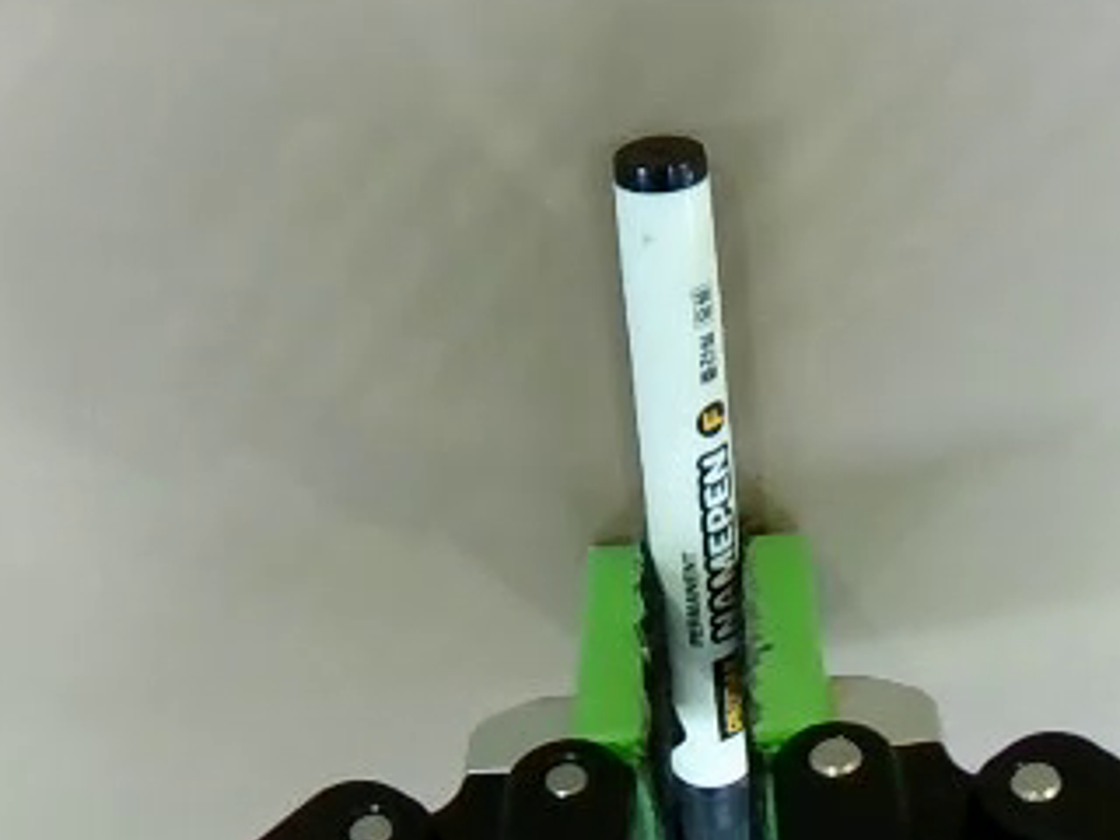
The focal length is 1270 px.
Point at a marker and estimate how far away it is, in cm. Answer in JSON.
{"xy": [666, 229], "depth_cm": 13.1}
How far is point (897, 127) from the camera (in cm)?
13.4
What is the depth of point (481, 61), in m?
0.131
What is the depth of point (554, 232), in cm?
13.9
